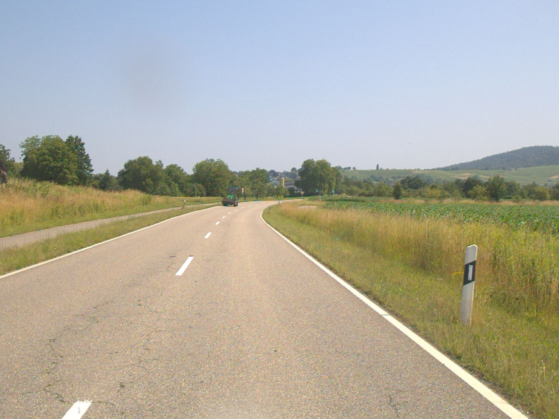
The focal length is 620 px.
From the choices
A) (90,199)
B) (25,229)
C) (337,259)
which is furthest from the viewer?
(90,199)

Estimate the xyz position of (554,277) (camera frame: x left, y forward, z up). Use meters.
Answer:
(-3.84, 8.87, -0.90)

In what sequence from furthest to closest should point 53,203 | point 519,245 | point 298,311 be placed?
1. point 53,203
2. point 519,245
3. point 298,311

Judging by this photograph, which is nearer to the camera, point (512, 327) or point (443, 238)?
point (512, 327)

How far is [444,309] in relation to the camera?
8.44 meters

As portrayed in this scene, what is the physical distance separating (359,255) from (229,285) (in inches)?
236

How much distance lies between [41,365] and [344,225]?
2026 centimetres

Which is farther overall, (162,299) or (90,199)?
(90,199)

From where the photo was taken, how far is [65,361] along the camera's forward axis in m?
5.78

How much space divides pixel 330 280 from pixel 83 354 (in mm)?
6819

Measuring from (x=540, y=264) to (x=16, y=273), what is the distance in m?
9.42

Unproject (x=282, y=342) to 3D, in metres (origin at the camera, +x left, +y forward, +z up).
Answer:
(-0.03, 6.70, -1.36)

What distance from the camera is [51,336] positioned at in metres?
6.75

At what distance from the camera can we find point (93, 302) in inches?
353

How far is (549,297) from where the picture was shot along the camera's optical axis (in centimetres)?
892

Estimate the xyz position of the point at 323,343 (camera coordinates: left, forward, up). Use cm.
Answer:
(-47, 673, -136)

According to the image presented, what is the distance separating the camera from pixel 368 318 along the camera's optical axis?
8.20 m

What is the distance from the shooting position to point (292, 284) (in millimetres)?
11374

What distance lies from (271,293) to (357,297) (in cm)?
142

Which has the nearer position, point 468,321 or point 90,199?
point 468,321

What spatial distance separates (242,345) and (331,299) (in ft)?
10.4

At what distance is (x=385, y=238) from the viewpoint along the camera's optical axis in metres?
17.7

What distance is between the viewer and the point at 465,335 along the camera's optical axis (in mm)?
6884
